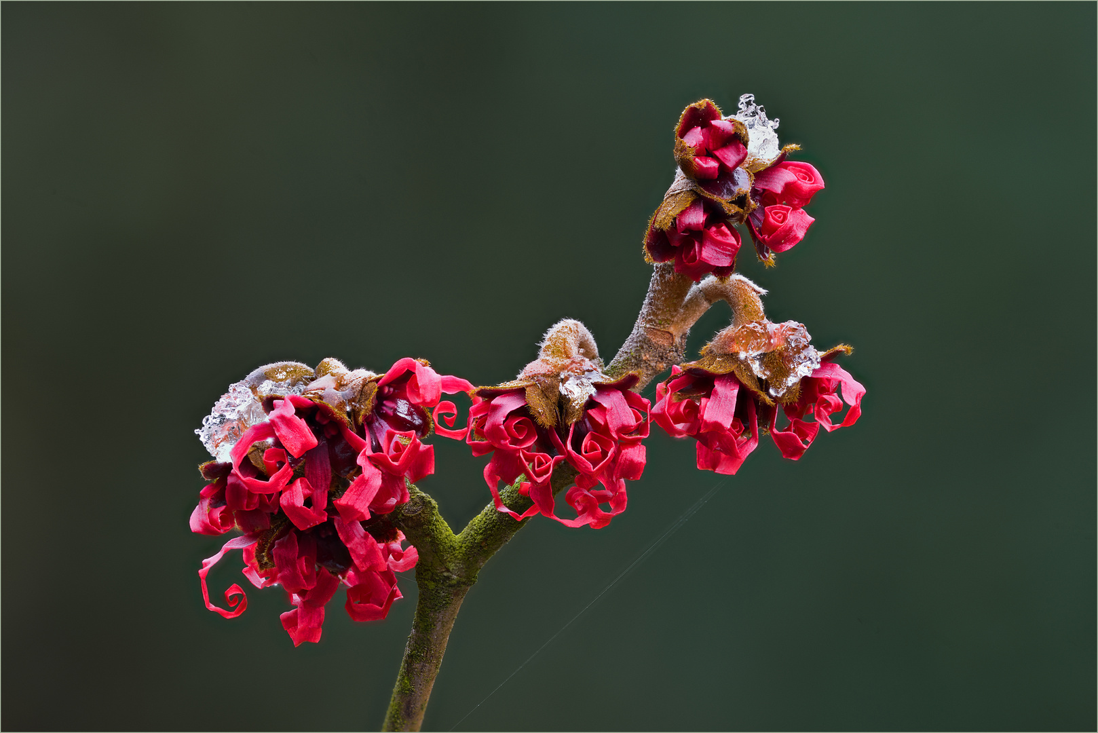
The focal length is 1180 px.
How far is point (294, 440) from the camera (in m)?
0.08
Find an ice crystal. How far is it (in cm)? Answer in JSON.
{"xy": [231, 420], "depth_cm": 8.1}
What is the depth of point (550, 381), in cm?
8.1
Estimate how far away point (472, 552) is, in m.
0.10
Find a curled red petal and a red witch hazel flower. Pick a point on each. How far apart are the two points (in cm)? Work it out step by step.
Curled red petal: pixel (234, 589), depth ≈ 8.7 cm
Red witch hazel flower: pixel (319, 482), depth ≈ 7.9 cm
Gap in the image plane ≈ 1.2 cm
Depth gap = 8.7 − 7.9 = 0.8 cm
Total distance = √(gap in the image plane² + depth gap²) = √(1.2² + 0.8²) = 1.4 cm
